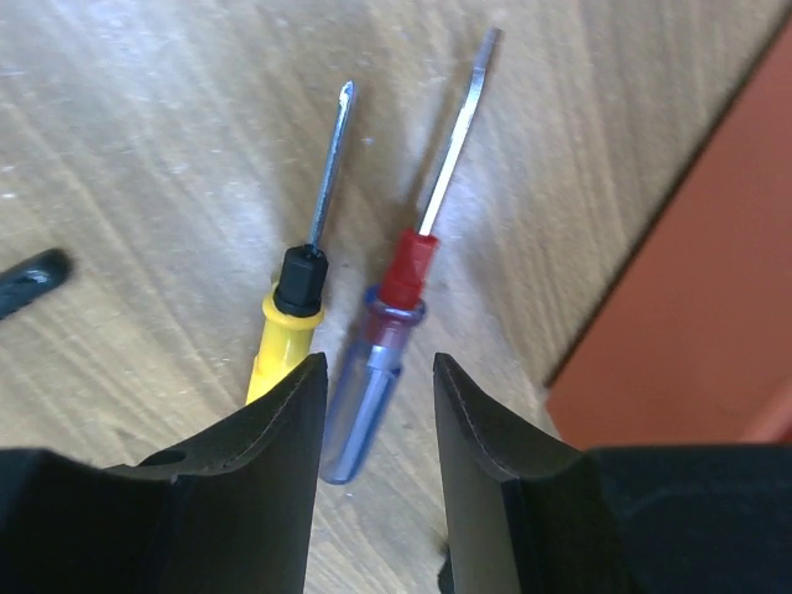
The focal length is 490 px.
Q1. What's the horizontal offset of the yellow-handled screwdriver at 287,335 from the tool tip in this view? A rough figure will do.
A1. 3 centimeters left, roughly.

